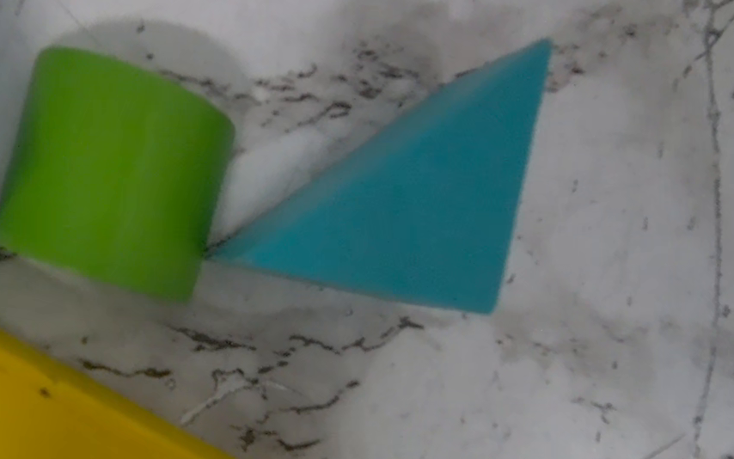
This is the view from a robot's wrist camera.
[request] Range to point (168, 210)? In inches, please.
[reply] 3.4
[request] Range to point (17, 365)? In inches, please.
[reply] 2.9
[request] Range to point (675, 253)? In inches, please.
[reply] 5.8
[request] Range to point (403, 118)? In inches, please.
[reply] 4.6
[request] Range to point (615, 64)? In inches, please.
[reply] 5.6
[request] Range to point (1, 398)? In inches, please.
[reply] 2.9
